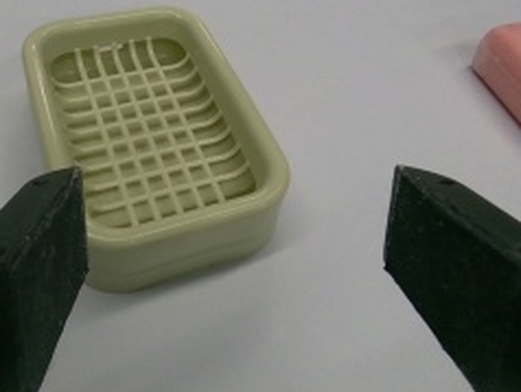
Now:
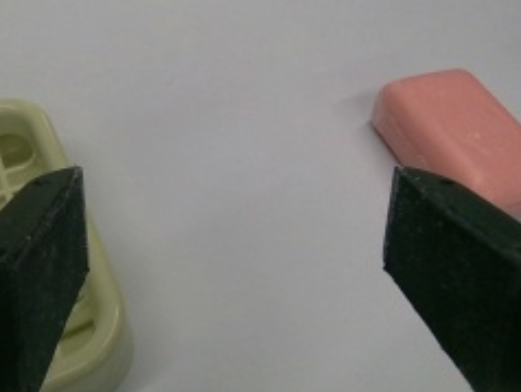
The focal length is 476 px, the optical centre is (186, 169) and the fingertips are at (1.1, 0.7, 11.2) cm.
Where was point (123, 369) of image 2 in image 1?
[273, 229]
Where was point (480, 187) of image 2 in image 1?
out of view
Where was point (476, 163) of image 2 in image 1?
out of view
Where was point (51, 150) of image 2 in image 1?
[209, 53]
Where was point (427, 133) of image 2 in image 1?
out of view
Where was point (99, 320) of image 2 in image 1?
[266, 178]
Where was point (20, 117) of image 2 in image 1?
[179, 23]
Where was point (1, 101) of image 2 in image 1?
[163, 8]
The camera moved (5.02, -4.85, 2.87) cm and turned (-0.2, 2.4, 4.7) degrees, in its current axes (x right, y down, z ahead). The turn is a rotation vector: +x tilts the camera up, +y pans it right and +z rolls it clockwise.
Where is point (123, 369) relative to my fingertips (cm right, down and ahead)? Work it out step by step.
Same point in image 1: (273, 229)
Lens distortion: small
Without the rotation = (273, 229) rotated by (0.2, -2.4, -4.7) degrees = (257, 220)
Disparity in y = 220 - 369 = -149 px
Pixels from centre = 220 - 169 = 51 px
Depth = (focal length * move down - pixels from centre * move ahead) / disparity = (476 * (-4.85) - 51 * 2.87) / (-149) = (-2308.6 - 146.37) / (-149) = -2454.97 / (-149) = 16.5 cm
Right of the camera = (x - centre x) * depth / focal length = (123 - 186) * 16.5 / 476 = -2.2 cm
Down from the camera = (y - centre y) * depth / focal length = (369 - 169) * 16.5 / 476 = 6.9 cm
From the fingertips = (right, down, depth) - fingertips = (-2.2, 6.9, 16.5) - (1.1, 0.7, 11.2) = (-3.3, 6.2, 5.3) cm
Would the fingertips close on that exact spot? no
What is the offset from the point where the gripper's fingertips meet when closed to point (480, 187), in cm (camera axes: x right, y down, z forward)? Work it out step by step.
Same point in image 1: out of view, so can't triangulate
Estimated depth ≈ 19.7 cm
Right of the camera = (x - centre x) * depth / focal length = (480 - 186) * 19.7 / 476 = 12.2 cm
Down from the camera = (y - centre y) * depth / focal length = (187 - 169) * 19.7 / 476 = 0.7 cm
From the fingertips = (right, down, depth) - fingertips = (12.2, 0.7, 19.7) - (1.1, 0.7, 11.2) = (11.1, 0.0, 8.5) cm
Would the fingertips close on that exact spot? no
